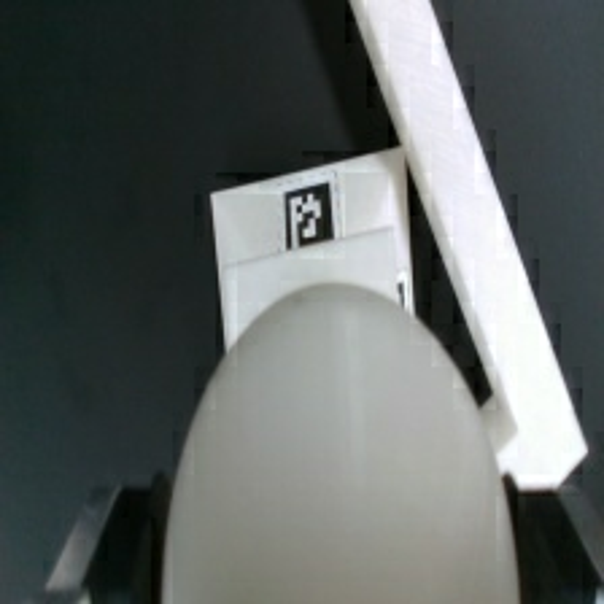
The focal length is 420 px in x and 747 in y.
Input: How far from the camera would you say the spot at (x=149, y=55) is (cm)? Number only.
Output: 19.9
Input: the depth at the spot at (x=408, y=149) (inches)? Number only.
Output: 6.8
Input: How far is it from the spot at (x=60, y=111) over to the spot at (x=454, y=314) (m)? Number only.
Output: 0.193
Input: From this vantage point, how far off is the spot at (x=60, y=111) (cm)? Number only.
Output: 20.4
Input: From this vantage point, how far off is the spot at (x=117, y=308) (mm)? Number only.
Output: 210
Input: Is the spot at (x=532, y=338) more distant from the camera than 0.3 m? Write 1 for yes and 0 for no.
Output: 0
